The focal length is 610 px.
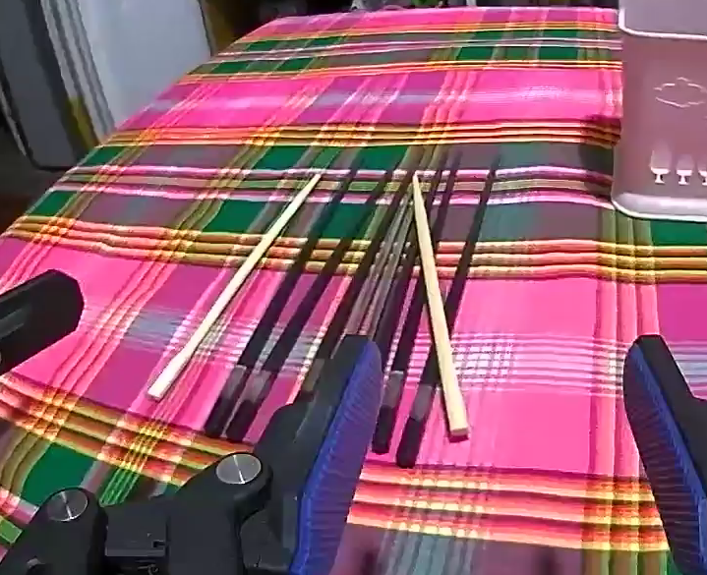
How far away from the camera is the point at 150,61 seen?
1445 mm

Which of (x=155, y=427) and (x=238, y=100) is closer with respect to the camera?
(x=155, y=427)

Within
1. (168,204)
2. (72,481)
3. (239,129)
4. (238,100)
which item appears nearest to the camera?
(72,481)

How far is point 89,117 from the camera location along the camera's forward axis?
1490 millimetres

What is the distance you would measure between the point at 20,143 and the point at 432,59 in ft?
7.47

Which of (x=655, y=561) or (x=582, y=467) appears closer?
(x=655, y=561)

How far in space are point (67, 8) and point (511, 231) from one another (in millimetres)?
1390

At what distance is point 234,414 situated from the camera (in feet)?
0.91

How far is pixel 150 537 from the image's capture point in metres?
0.08

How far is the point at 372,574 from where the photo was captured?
20.3 cm

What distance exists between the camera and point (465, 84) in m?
0.50

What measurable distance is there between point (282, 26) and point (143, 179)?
1.314 ft

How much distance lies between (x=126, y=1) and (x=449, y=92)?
3.825ft

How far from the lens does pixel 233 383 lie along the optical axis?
292mm

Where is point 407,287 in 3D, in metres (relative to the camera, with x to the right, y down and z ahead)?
(0.028, 0.000, 0.317)

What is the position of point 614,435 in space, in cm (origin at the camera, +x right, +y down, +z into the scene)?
(9.9, 6.2, 21.9)

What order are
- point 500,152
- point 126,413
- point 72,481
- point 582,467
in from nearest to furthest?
point 582,467, point 72,481, point 126,413, point 500,152

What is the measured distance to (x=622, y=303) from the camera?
27.0 cm

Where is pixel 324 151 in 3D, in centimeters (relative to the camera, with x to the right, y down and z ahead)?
(-2.4, -10.0, 44.7)

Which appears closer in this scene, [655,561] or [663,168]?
[655,561]

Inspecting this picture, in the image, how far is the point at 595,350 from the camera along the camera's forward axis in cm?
25.4

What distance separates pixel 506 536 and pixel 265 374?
14.0cm

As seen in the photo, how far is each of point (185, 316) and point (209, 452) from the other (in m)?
0.10
